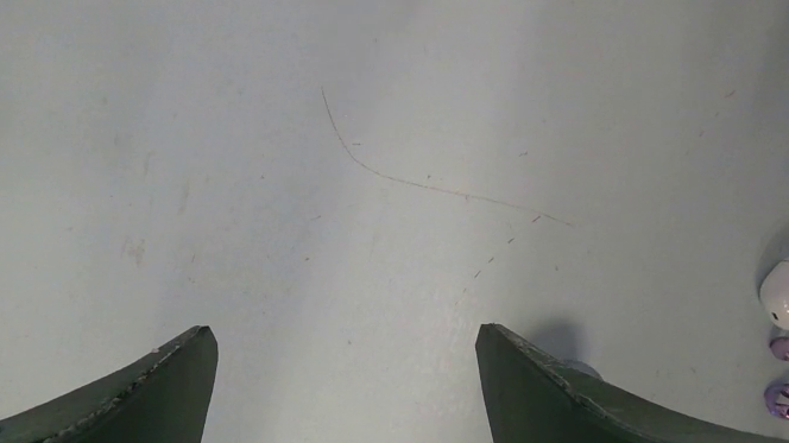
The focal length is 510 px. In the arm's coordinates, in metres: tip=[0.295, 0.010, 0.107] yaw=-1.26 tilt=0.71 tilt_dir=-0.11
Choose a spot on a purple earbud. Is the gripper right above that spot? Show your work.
Purple earbud: at (786, 347)
Going straight down, the gripper lands at: (275, 266)
Error right in the image ≈ 0.387 m
Error up in the image ≈ -0.093 m
Image right, in the arm's axes = (cos(yaw), sin(yaw)) = (cos(-1.26), sin(-1.26)) = (0.306, -0.952)
Image up, in the arm's axes = (-sin(yaw), cos(yaw)) = (0.952, 0.306)
Move = error right × image right + error up × image up = 0.387 × (0.306, -0.952) + (-0.093) × (0.952, 0.306) = (0.030, -0.397) m
New position = tip + move = (0.295, 0.010) + (0.030, -0.397) = (0.325, -0.387) m
Length of the move = √(0.030² + (-0.397)²) = 0.398 m
Lined up (within 0.02 m)? 0.398 ≥ 0.02, so no
